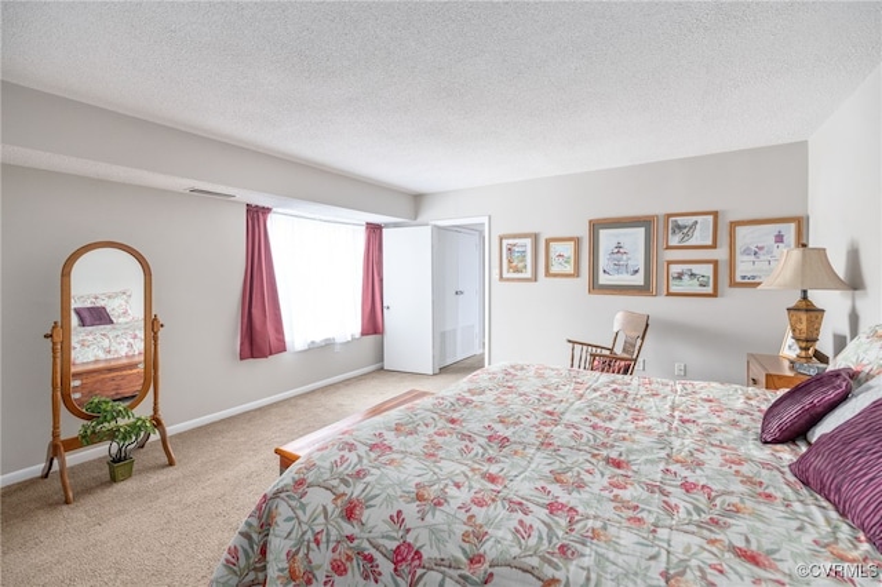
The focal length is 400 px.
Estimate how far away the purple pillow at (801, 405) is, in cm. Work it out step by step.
Edges: (761, 442), (847, 368)
True span ≈ 39.4 cm
Span in pixels = √((847 - 761)² + (442 - 368)²) = 113 px
Distance = focal length · true span / span in pixels = 400 · 39.4 / 113 = 139.5 cm
